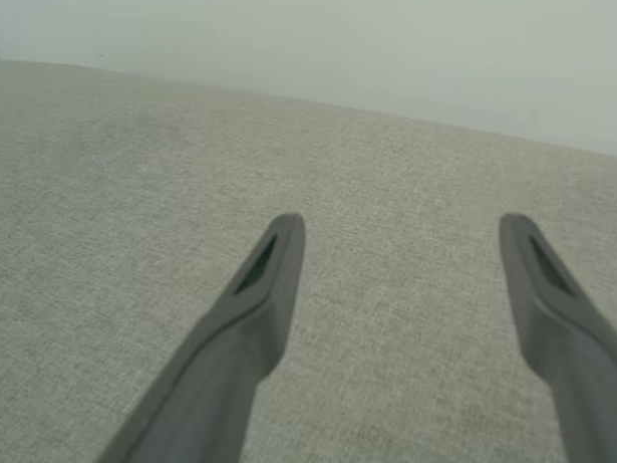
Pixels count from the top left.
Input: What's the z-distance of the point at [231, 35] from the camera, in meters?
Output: Approximately 0.635 meters.
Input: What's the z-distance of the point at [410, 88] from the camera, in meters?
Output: Approximately 0.544 meters.
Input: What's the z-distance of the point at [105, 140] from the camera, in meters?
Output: Approximately 0.365 meters.
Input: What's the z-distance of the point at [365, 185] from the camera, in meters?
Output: Approximately 0.285 meters.
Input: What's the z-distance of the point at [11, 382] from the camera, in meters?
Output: Approximately 0.206 meters.
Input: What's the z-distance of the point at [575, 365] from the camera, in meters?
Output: Approximately 0.068 meters.
